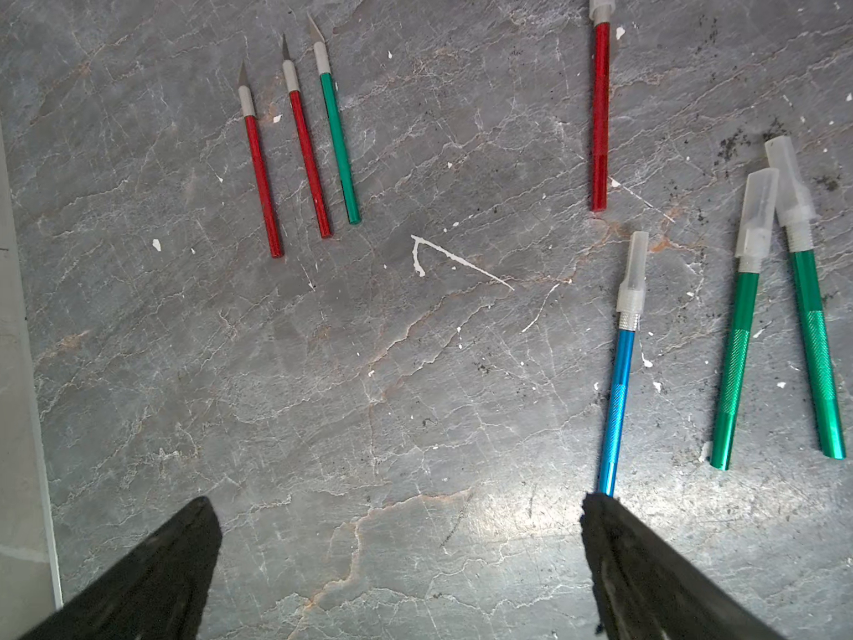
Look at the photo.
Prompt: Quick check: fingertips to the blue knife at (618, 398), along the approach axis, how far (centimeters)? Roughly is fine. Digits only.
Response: 10

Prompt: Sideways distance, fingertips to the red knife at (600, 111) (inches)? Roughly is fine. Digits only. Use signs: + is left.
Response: -4

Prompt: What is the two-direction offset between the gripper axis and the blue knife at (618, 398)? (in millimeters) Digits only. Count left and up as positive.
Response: [-116, -39]

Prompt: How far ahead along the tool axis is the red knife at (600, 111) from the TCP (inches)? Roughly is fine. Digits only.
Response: 7

